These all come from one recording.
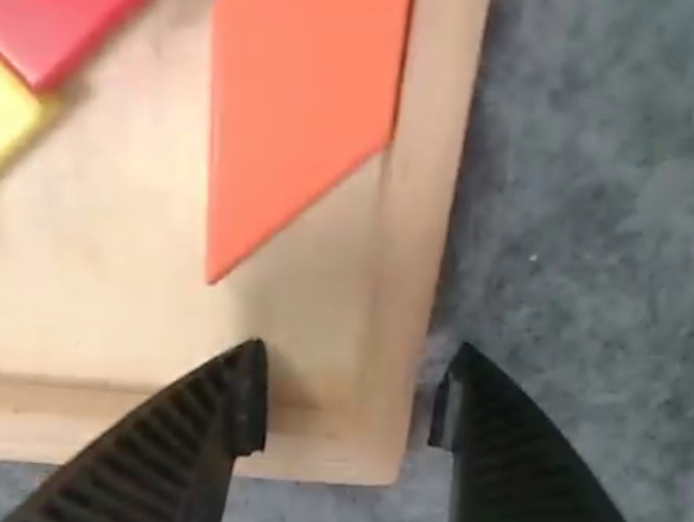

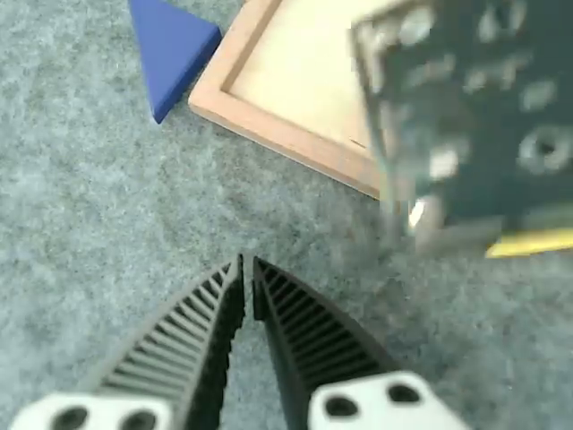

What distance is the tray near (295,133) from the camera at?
5.6 inches
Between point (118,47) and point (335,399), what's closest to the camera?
point (335,399)
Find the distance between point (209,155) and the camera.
6.0 inches
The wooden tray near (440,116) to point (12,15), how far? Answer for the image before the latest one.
2.5 inches
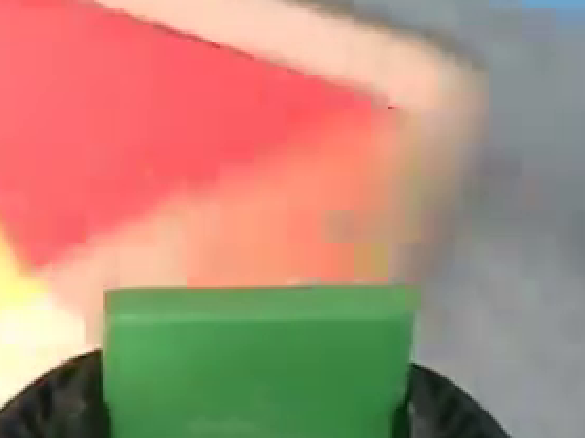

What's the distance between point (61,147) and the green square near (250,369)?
2.6 inches
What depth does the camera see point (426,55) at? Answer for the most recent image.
6.6 inches
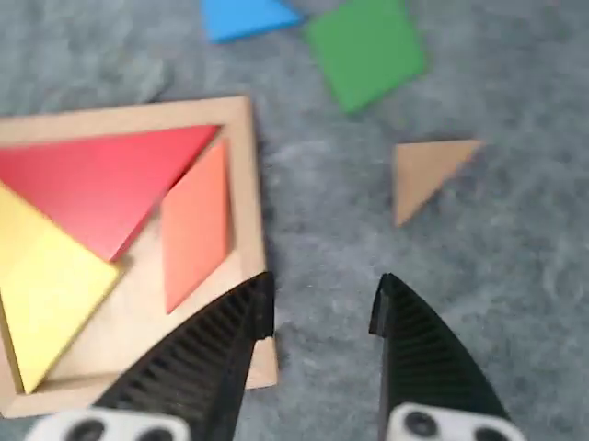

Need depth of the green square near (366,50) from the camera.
6.4 inches
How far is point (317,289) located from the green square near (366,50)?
4.0 inches
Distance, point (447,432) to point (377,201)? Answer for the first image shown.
1.5 inches
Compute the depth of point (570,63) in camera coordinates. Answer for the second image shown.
5.0 inches
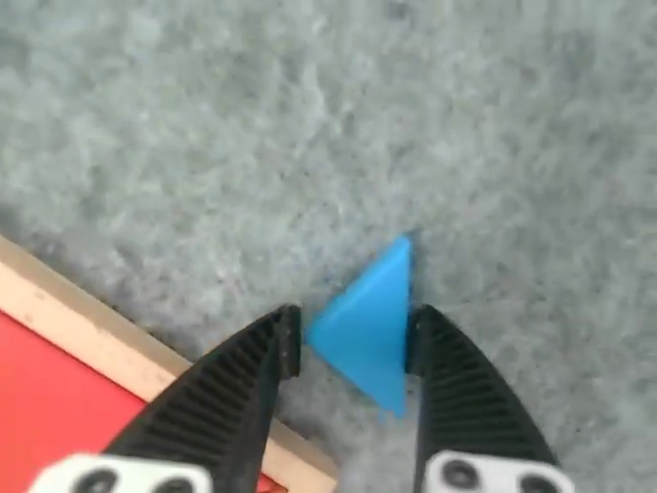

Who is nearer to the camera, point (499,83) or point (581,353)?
point (499,83)
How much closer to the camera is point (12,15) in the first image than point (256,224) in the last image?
1.1 inches
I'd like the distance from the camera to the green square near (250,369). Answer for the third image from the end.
4.8 inches
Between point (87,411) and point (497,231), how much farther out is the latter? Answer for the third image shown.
2.8 inches
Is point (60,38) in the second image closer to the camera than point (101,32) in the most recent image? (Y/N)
N
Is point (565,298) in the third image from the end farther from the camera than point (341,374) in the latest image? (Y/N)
Y
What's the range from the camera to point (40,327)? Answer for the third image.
7.2 inches
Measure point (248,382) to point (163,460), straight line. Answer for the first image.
0.9 inches
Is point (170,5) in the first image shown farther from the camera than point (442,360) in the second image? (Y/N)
N
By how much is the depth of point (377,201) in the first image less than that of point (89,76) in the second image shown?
1.6 inches
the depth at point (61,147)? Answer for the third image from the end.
6.5 inches
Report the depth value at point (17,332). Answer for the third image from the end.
7.2 inches
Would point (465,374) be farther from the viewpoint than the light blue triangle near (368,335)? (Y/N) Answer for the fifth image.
N
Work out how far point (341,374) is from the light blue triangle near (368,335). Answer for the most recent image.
0.7 inches
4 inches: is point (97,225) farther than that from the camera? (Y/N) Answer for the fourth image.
Y
